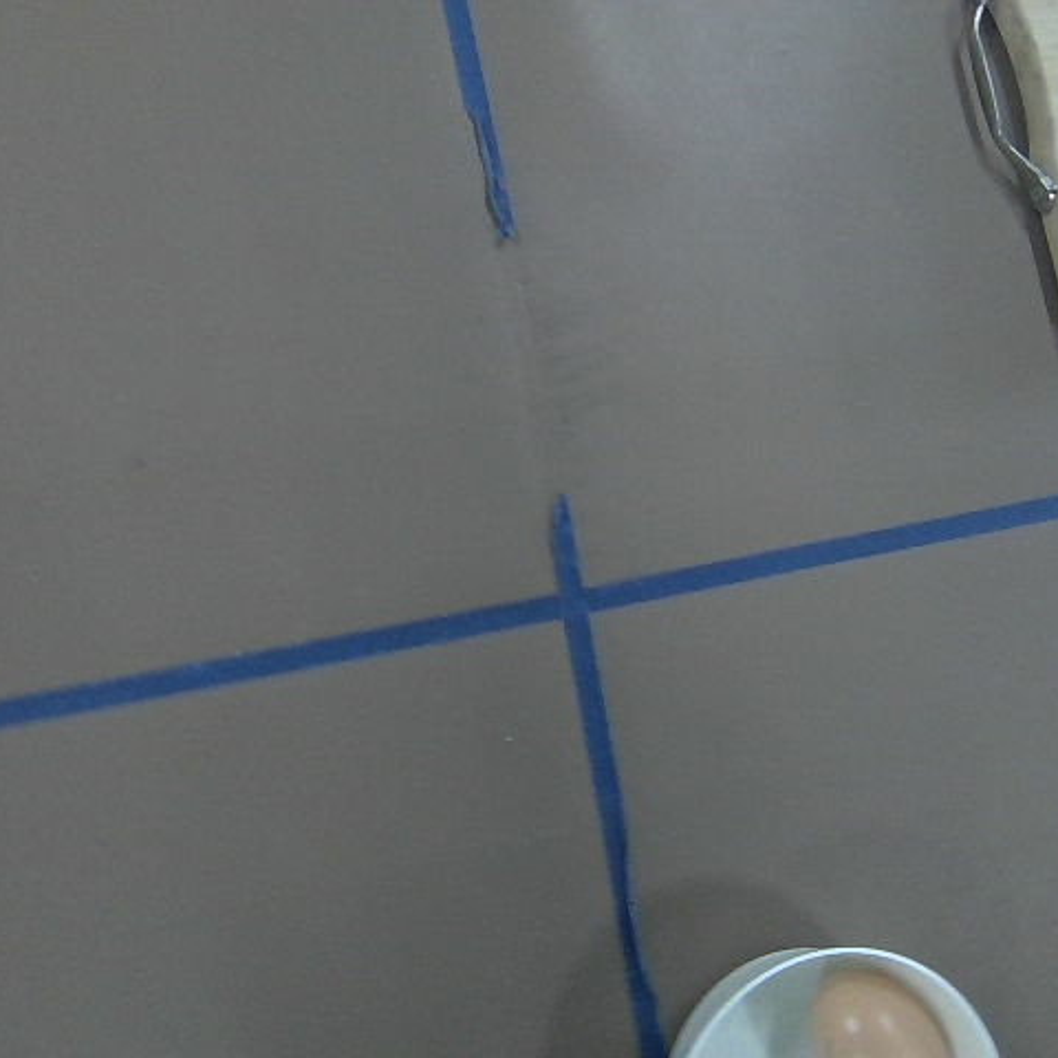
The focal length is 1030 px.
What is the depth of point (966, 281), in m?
0.441
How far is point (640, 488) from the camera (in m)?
0.399
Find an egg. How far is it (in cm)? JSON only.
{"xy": [867, 1015], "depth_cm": 35.5}
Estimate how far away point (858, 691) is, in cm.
40.6
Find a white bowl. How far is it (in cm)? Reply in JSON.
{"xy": [752, 1015], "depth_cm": 37.2}
